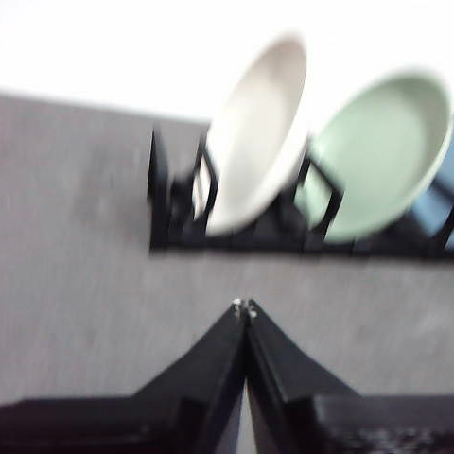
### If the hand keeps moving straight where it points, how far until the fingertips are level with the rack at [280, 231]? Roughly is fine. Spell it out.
Three hundred forty-three millimetres.

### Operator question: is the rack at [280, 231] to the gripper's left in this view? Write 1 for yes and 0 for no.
0

